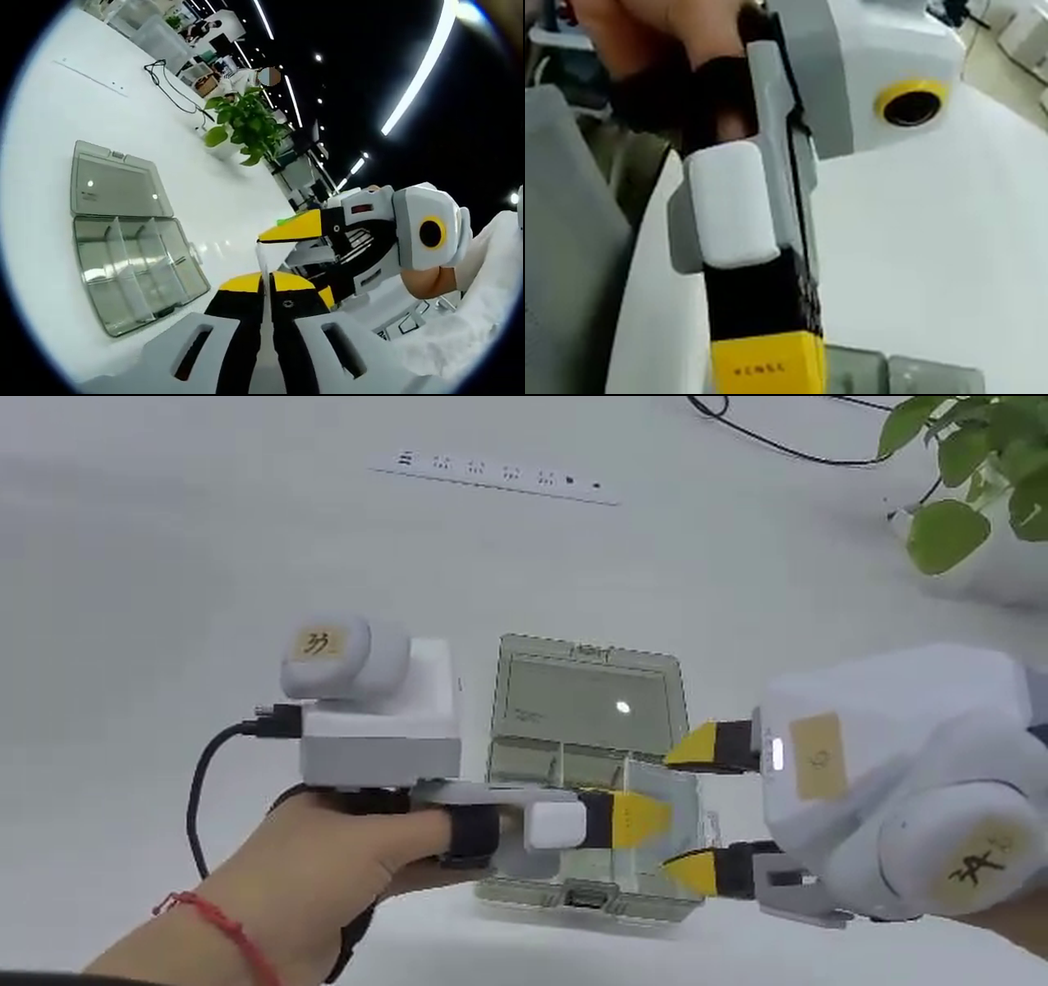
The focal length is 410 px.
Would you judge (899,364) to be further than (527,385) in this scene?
Yes

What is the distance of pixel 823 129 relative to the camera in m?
0.160

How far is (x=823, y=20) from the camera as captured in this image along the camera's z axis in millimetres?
119

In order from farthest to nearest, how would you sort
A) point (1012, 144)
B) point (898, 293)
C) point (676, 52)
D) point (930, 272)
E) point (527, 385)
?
1. point (1012, 144)
2. point (930, 272)
3. point (898, 293)
4. point (527, 385)
5. point (676, 52)

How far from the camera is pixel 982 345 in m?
0.374

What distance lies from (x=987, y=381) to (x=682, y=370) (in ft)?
0.996

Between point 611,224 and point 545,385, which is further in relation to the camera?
point 611,224

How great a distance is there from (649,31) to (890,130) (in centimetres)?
10.4

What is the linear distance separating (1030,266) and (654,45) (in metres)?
0.542

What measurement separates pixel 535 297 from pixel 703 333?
13.0cm

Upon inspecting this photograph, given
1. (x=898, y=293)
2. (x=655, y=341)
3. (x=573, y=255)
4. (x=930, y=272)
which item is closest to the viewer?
(x=573, y=255)

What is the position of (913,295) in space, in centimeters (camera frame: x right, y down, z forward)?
(12.7, 9.5, 38.1)

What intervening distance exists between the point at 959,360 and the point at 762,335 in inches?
13.06

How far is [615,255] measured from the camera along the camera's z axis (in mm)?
301

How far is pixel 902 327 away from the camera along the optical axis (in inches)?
13.83

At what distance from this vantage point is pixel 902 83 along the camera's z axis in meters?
0.135

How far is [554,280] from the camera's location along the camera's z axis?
0.229m

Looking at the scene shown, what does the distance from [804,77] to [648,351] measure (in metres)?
0.225

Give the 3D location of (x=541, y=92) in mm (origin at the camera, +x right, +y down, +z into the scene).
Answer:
(-140, -69, 201)

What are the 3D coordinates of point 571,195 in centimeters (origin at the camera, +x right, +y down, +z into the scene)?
(-14.1, -0.7, 24.3)

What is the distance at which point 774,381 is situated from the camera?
98 mm

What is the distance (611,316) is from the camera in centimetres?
29.3

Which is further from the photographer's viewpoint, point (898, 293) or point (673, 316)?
point (898, 293)
